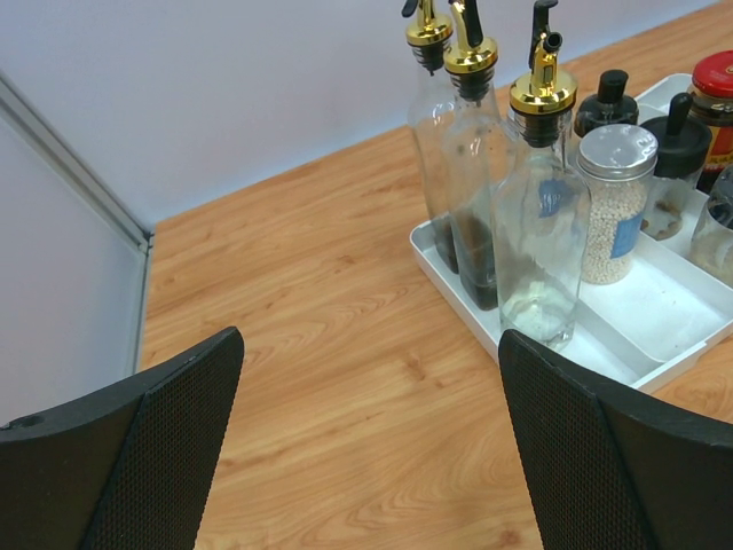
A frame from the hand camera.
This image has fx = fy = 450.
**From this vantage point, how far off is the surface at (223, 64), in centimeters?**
61.6 cm

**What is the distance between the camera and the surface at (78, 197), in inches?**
25.6 in

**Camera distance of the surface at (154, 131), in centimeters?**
65.6 cm

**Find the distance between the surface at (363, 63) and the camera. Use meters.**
0.664 m

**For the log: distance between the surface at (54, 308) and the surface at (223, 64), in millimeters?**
386 mm

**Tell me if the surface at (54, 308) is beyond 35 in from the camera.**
no

